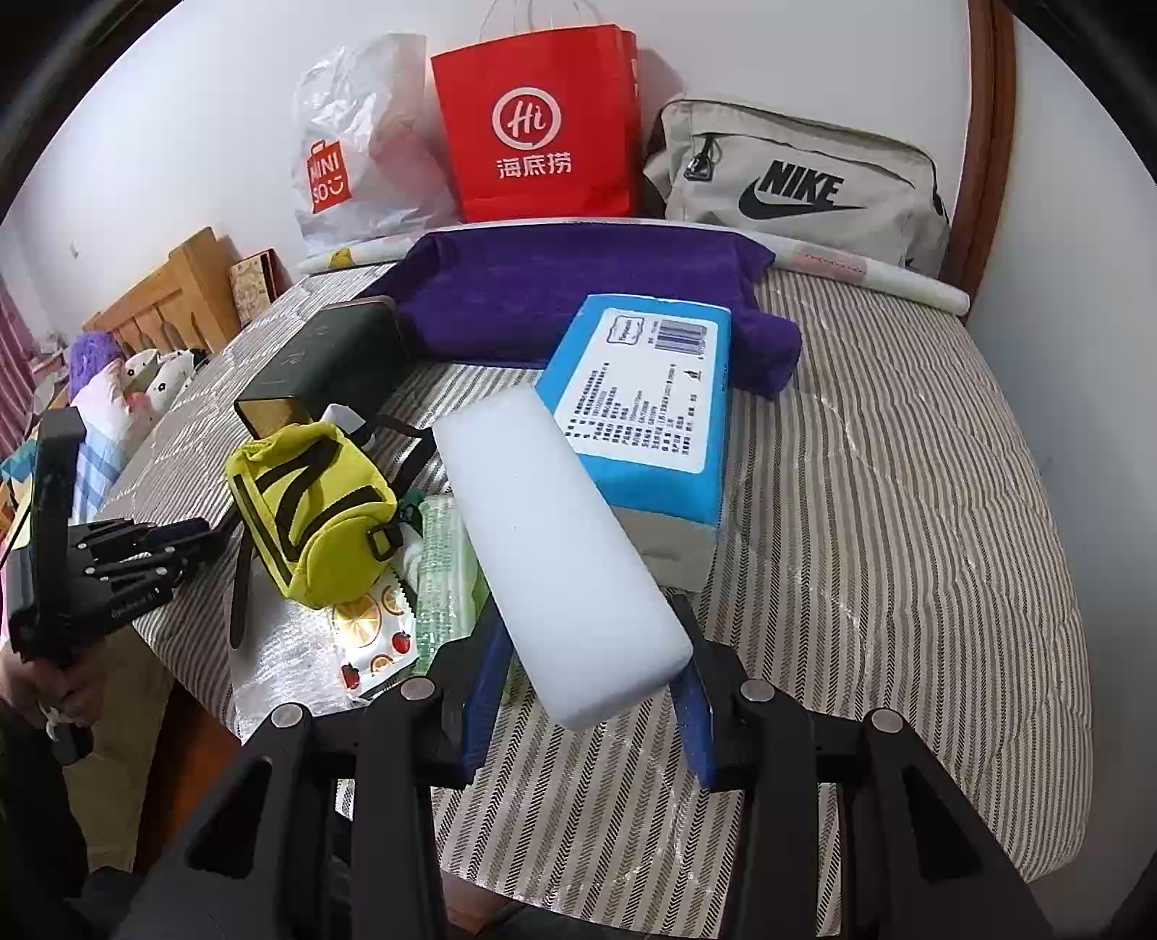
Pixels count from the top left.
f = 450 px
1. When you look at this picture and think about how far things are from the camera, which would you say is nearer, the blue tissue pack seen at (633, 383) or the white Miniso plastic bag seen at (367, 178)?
The blue tissue pack, I think.
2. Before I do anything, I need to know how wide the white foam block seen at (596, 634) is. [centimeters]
My estimate is 2.9 cm.
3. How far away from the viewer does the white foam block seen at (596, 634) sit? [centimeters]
7.9 cm, roughly.
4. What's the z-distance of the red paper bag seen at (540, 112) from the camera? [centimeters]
37.2 cm or so.
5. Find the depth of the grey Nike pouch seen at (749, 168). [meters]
Around 0.359 m.
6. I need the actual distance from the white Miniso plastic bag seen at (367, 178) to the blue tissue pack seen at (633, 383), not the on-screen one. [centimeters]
I get 50.8 cm.
